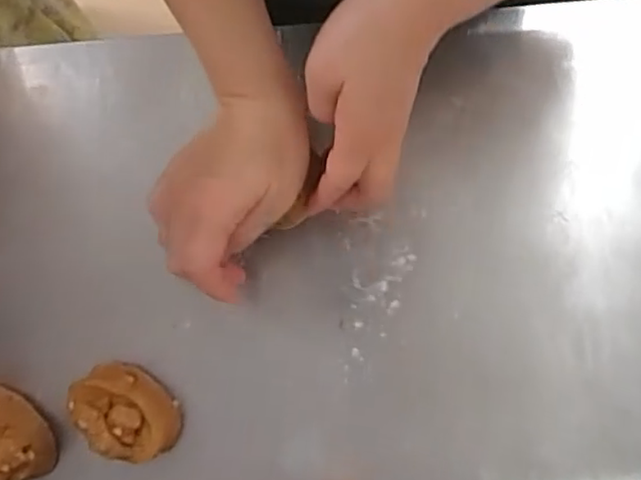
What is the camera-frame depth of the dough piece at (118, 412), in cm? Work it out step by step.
Edge pixels: (68, 412), (183, 412)
Physical size across the line of sight ≈ 7.2 cm
Size in pixels = 183 − 68 = 115 px
Focal length ≈ 640 px
Depth = focal length × physical size ÷ size in pixels = 640 × 7.2 ÷ 115 = 40.1 cm
